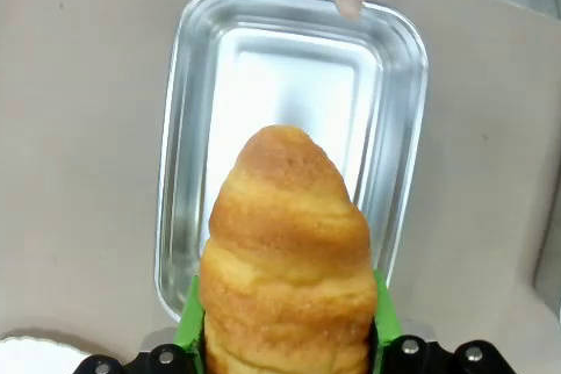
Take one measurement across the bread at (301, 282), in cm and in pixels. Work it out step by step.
True span ≈ 5.1 cm
Endpoints: (201, 282), (373, 282)
Span in pixels = 373 − 201 = 172 px
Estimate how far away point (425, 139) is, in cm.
25.9
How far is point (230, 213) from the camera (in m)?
0.12
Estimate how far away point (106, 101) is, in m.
0.26
